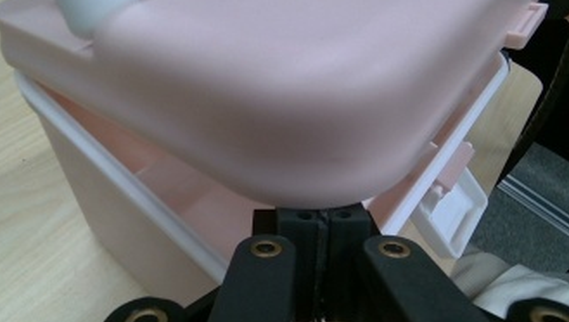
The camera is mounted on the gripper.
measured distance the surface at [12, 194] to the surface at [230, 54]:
23.3 centimetres
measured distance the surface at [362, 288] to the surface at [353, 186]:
2.1 centimetres
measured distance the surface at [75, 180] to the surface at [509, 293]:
33.6 centimetres
